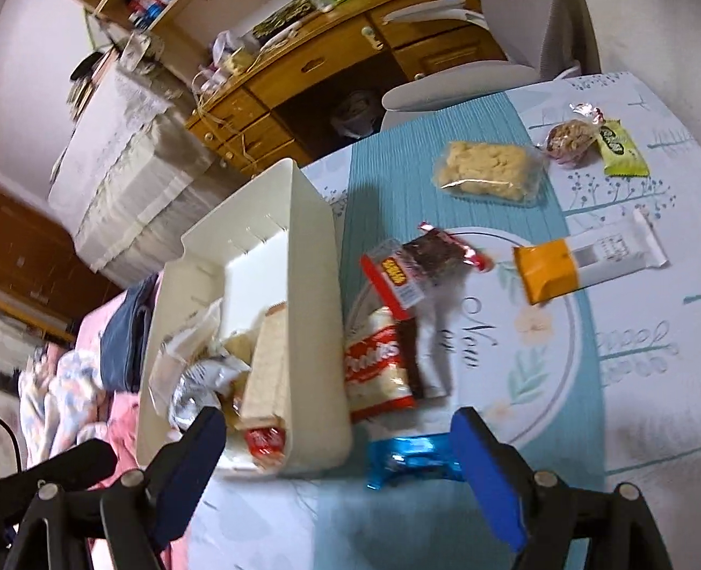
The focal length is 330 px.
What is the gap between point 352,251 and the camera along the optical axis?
344 millimetres

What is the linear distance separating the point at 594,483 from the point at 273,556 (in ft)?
0.91

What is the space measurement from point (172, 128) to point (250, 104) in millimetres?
424

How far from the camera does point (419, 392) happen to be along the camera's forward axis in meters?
0.22

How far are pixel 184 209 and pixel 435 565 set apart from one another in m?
1.58

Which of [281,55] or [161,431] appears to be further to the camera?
[281,55]

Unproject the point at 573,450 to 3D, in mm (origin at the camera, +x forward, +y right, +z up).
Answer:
(157, 148, -102)

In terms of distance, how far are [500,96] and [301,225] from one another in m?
0.30

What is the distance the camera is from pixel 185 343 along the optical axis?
0.29 m

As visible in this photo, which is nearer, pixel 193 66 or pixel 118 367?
pixel 118 367

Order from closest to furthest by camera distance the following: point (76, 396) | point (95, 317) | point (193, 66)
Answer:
1. point (76, 396)
2. point (193, 66)
3. point (95, 317)

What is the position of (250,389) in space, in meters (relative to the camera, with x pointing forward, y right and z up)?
(0.263, -0.086, -0.088)

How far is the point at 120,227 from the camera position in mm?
1485

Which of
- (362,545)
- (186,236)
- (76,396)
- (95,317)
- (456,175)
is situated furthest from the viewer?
(95,317)

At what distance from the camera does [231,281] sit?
0.45 meters

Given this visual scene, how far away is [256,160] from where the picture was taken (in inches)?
49.91

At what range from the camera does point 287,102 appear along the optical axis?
3.759ft

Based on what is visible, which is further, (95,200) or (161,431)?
(95,200)

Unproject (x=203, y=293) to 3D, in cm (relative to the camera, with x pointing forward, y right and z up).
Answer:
(45.8, -21.8, -0.9)

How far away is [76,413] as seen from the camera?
0.73 meters

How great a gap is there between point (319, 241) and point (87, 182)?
186.6 centimetres

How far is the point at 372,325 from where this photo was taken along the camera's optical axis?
25.3 cm

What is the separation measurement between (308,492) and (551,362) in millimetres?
222
